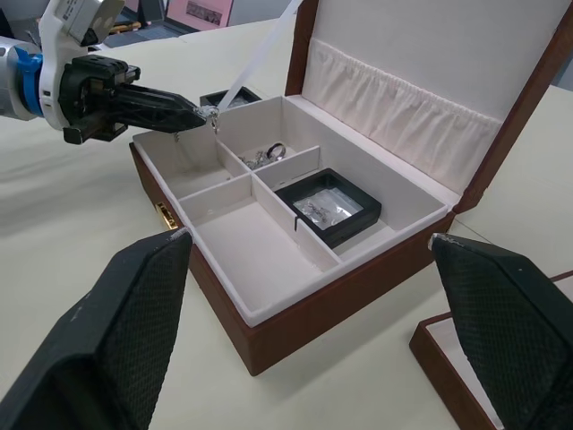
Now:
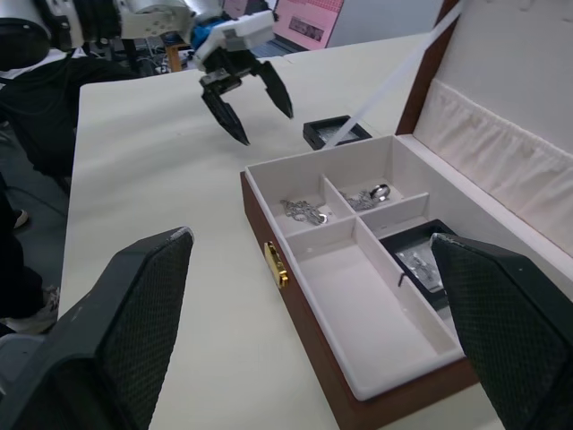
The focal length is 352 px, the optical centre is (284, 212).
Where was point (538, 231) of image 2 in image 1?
[410, 163]
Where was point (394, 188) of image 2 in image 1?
[288, 146]
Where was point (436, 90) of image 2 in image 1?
[314, 48]
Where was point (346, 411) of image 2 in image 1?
[243, 343]
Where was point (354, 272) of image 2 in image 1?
[254, 226]
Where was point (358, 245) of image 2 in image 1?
[258, 202]
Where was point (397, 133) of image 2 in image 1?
[286, 93]
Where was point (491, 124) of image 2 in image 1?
[362, 73]
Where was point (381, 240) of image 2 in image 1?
[277, 192]
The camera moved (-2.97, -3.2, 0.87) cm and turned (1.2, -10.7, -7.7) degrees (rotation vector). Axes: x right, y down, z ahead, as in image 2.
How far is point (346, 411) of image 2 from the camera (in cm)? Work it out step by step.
Same point in image 1: (243, 343)
Lens distortion: small
Without the rotation = (243, 343) rotated by (-1.2, 10.7, 7.7) degrees = (291, 348)
Shift in y = 348 - 411 = -63 px
Pixels from centre = 348 - 212 = 136 px
Depth = (focal length * move down - pixels from centre * move ahead) / shift = (352 * (-3.2) - 136 * 0.87) / (-63) = (-1126.4 - 118.32) / (-63) = -1244.72 / (-63) = 19.8 cm
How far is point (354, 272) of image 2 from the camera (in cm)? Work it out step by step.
Same point in image 1: (254, 226)
Lens distortion: small
Without the rotation = (254, 226) rotated by (-1.2, 10.7, 7.7) degrees = (318, 234)
Shift in y = 234 - 272 = -38 px
Pixels from centre = 234 - 212 = 22 px
Depth = (focal length * move down - pixels from centre * move ahead) / shift = (352 * (-3.2) - 22 * 0.87) / (-38) = (-1126.4 - 19.14) / (-38) = -1145.54 / (-38) = 30.1 cm
